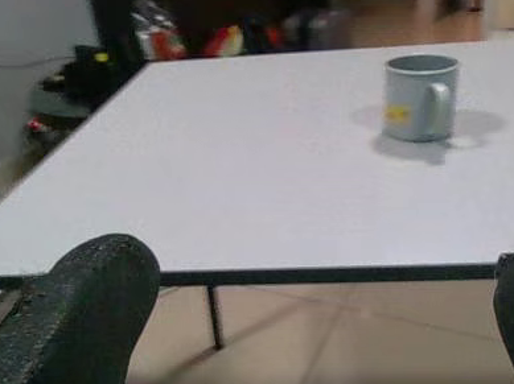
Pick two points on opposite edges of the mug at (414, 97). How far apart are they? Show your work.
True size ~ 6.6 cm
Opposite edges: (385, 96), (455, 99)
Size in pixels = sqrt((455 - 385)**2 + (99 - 96)**2) = 70 px
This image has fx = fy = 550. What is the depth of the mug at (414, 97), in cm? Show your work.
Distance = focal length * true size / size in pixels = 550 * 6.6 / 70 = 51.9 cm
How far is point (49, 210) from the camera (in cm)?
51.0
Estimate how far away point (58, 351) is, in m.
0.065
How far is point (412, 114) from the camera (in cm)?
51.3
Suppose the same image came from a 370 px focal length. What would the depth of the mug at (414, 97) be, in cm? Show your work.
Distance = focal length * true size / size in pixels = 370 * 6.6 / 70 = 34.9 cm
